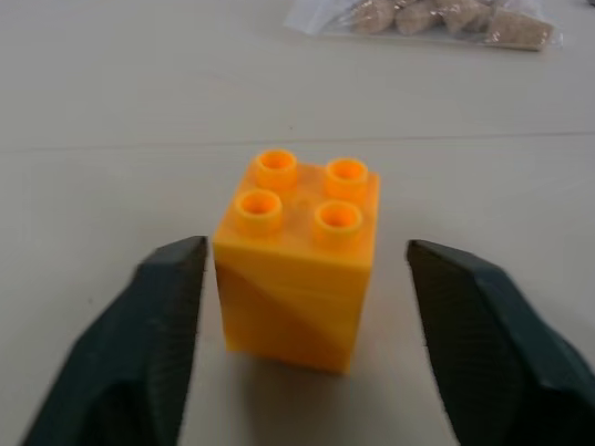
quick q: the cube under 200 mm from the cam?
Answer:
Yes.
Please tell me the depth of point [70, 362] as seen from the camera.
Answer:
63 mm.
